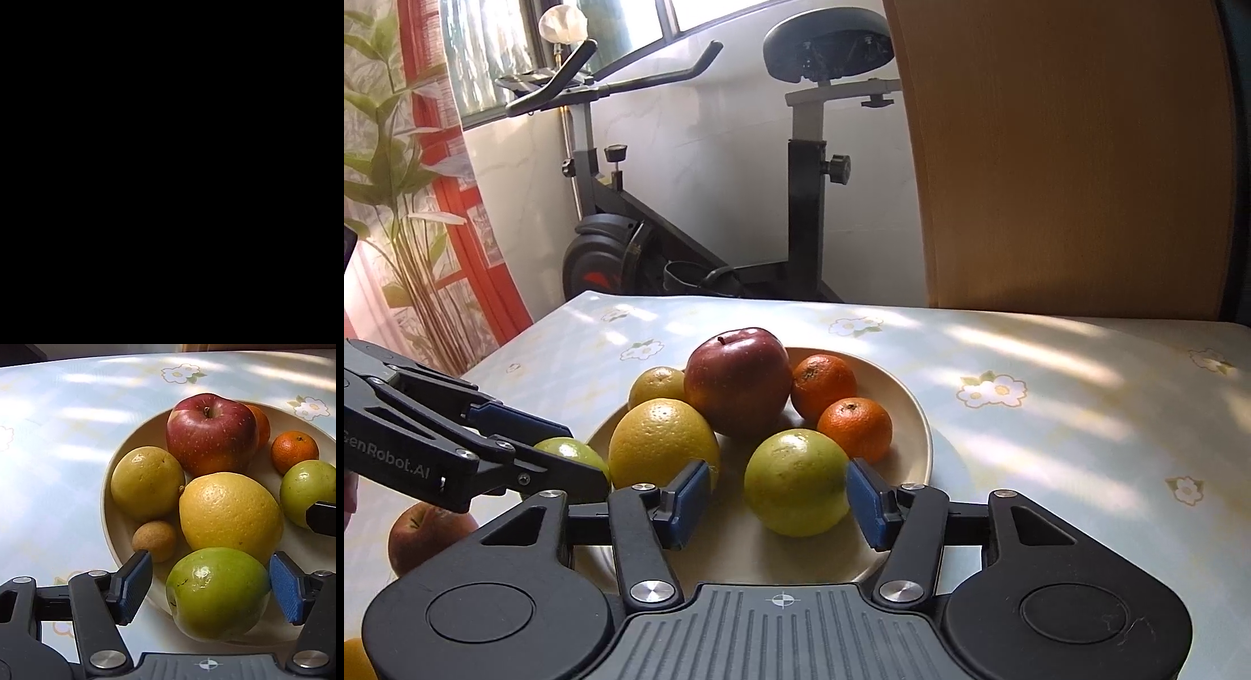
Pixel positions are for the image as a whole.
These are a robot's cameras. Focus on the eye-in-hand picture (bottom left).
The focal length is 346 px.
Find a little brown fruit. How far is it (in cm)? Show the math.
Location: (155, 540)
Edge pixels: (133, 534), (176, 546)
Apparent size = √((176 - 133)² + (546 - 534)²) = 45 px
Physical size ≈ 2.6 cm
Depth = focal length · physical size / apparent size = 346 · 2.6 / 45 = 20.0 cm
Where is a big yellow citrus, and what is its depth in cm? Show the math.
Location: (230, 512)
Edge pixels: (179, 504), (283, 526)
Apparent size = √((283 - 179)² + (526 - 504)²) = 106 px
Physical size ≈ 5.9 cm
Depth = focal length · physical size / apparent size = 346 · 5.9 / 106 = 19.3 cm
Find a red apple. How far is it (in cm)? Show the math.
Location: (211, 434)
Edge pixels: (166, 438), (258, 429)
Apparent size = √((258 - 166)² + (438 - 429)²) = 92 px
Physical size ≈ 6.0 cm
Depth = focal length · physical size / apparent size = 346 · 6.0 / 92 = 22.6 cm
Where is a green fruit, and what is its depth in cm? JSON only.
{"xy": [216, 593], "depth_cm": 12.9}
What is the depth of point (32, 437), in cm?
26.2
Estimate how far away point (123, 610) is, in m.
0.096
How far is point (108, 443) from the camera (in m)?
0.271
